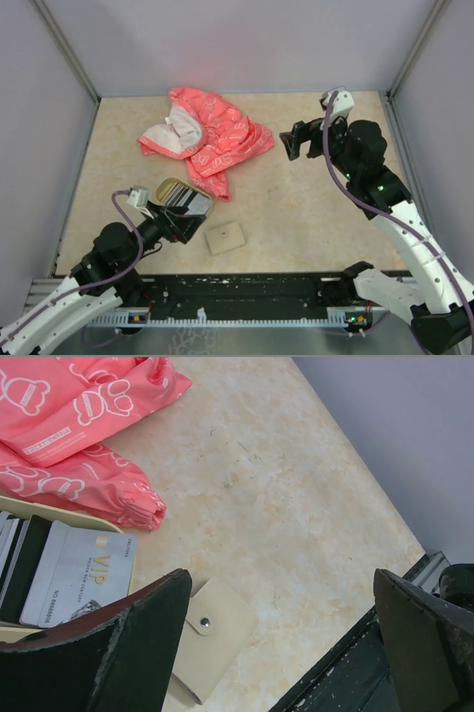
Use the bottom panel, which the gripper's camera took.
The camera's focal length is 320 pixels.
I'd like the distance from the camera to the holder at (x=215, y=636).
0.317 meters.

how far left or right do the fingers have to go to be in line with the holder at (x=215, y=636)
Left by 0.064 meters.

